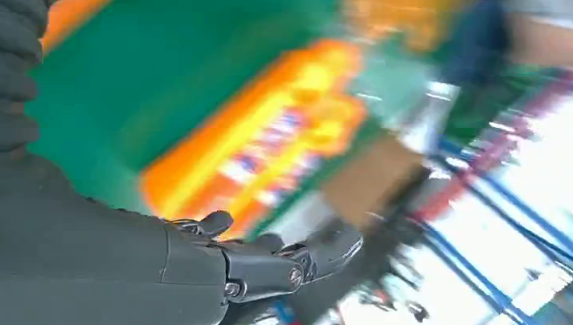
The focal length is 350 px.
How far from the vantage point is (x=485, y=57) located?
656mm

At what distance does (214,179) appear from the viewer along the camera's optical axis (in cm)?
34.9

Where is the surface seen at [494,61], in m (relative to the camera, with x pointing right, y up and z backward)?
(0.389, 0.189, -0.656)

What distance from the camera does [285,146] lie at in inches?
15.39

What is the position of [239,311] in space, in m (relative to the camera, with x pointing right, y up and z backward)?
(-0.109, -0.340, -0.793)

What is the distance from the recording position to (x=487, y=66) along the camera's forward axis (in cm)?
67.1

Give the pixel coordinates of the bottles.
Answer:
[255,149]

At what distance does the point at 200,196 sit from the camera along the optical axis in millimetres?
350

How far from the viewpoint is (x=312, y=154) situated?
1.471 feet

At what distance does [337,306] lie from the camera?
892mm

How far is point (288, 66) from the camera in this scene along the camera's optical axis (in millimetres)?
358
